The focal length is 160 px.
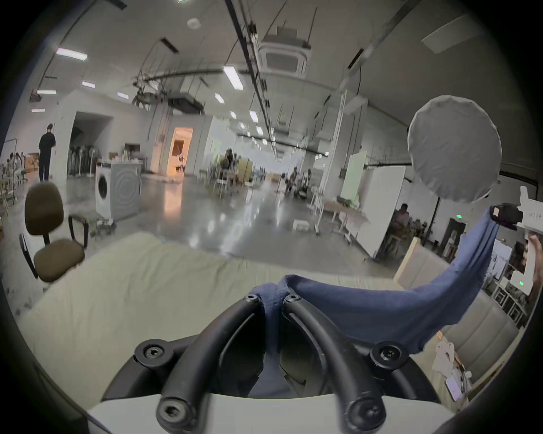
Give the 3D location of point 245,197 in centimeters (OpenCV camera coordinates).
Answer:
(-88.3, -65.5, 523.9)

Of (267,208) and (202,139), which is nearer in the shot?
(267,208)

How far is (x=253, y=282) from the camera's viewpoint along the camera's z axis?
75.4 cm

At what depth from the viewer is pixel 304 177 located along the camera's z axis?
726.1cm

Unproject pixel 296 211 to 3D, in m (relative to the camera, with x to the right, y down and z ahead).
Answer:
(0.771, -0.186, 4.983)

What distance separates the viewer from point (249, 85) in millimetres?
4972

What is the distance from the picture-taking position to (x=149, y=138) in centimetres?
516.5

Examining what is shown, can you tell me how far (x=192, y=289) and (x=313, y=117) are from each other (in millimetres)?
8669

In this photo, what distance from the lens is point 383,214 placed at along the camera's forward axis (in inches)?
97.63

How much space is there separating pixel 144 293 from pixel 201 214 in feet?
8.72

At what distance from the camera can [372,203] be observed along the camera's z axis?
2.98 meters

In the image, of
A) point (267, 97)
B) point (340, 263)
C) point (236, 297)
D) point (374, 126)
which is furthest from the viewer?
point (267, 97)

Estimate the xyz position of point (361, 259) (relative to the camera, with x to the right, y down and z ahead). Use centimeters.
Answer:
(159.1, 74.2, 251.4)

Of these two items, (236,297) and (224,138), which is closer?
(236,297)

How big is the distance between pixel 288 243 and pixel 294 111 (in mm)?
7192

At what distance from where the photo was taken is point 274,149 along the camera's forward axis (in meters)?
7.20

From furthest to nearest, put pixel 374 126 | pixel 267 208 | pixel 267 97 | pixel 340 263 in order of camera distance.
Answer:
pixel 267 97 > pixel 374 126 > pixel 267 208 > pixel 340 263

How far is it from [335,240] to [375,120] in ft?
20.04

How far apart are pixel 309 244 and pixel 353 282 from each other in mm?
1843

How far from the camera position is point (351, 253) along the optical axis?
8.867 feet

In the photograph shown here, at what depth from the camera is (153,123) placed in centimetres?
504.5

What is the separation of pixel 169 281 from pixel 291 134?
26.963 ft

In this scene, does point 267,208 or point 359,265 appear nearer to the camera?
point 359,265
